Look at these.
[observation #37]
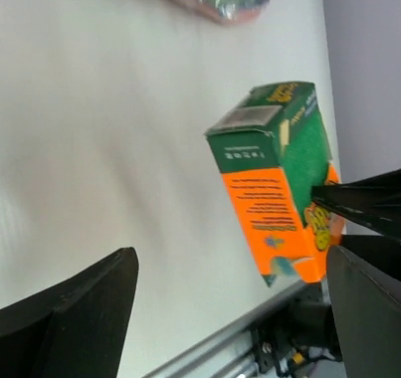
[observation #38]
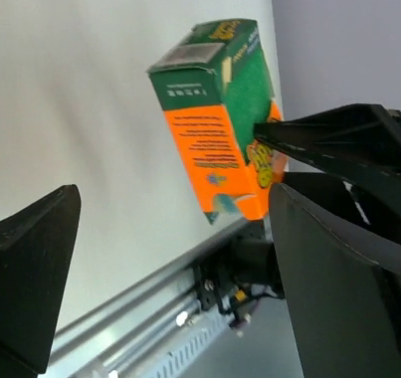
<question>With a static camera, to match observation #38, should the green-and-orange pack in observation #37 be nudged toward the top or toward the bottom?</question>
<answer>toward the top</answer>
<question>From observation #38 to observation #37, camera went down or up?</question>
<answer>up</answer>
